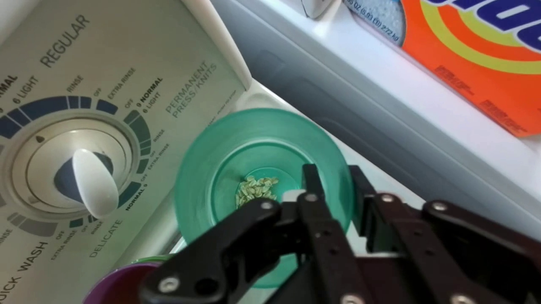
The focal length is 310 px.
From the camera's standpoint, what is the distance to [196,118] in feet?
0.777

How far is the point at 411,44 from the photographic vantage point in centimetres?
29.3

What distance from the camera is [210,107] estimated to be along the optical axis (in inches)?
9.53

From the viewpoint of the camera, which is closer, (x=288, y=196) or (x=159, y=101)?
(x=288, y=196)

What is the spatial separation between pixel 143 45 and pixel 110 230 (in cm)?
13.5

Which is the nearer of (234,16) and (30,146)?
(30,146)

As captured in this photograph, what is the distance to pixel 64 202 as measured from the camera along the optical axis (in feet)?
0.619

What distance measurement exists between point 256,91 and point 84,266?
197 millimetres

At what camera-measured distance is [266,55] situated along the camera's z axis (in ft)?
1.359

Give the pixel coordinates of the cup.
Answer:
(270, 127)

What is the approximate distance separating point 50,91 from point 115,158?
56mm

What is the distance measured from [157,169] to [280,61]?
233 mm

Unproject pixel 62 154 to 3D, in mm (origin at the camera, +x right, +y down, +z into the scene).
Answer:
(-119, 1, 176)

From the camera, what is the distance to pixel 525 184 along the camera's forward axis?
0.307 meters

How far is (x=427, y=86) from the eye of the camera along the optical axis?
0.308m

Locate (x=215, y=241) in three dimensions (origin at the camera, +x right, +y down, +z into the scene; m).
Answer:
(-0.018, 0.028, 0.099)

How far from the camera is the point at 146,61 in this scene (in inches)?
7.36

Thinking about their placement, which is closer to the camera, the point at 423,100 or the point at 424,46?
the point at 424,46
